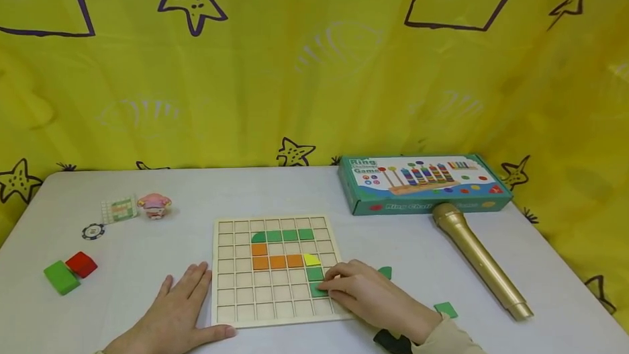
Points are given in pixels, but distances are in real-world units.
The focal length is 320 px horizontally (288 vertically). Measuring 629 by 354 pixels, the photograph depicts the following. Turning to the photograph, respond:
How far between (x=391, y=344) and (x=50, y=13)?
69.1 cm

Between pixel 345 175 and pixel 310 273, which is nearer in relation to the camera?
pixel 310 273

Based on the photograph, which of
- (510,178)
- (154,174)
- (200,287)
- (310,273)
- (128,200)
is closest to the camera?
(200,287)

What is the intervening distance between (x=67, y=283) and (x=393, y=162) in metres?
0.651

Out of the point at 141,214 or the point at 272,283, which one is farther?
the point at 141,214

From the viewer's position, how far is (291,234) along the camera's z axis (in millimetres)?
581

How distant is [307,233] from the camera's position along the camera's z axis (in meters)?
0.590

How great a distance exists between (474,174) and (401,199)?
0.186m

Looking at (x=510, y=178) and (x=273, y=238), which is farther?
(x=510, y=178)

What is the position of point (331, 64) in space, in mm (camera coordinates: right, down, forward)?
(25, -213, 564)

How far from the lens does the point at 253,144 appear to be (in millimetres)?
678

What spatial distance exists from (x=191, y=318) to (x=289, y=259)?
19.1 cm

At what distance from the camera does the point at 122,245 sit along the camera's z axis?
0.515 meters

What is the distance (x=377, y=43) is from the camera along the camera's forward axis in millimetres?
544

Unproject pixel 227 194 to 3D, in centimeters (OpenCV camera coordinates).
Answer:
(-18.3, 4.0, 64.7)

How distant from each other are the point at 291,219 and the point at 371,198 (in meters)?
0.157

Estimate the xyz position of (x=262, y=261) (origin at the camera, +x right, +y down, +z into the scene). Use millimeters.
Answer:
(-90, 162, 532)

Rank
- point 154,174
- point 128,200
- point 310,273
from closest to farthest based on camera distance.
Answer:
1. point 310,273
2. point 128,200
3. point 154,174

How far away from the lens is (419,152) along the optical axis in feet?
2.541

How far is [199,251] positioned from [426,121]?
545 mm

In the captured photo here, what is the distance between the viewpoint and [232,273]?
506 mm

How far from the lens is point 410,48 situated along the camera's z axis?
0.568 m

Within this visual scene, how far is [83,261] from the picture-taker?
0.458 meters
